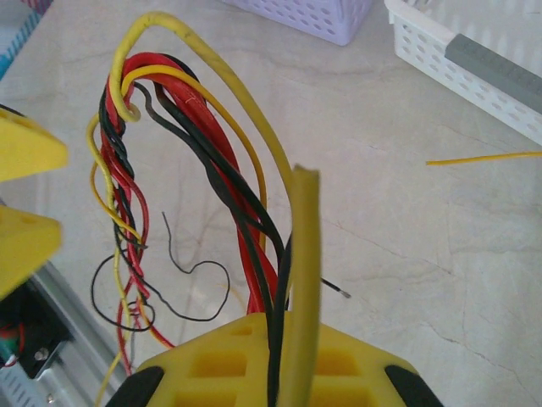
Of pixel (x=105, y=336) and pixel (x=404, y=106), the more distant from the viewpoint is pixel (x=105, y=336).
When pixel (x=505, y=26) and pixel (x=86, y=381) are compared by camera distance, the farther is pixel (x=86, y=381).
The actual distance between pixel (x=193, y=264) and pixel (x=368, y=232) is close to 180 millimetres.
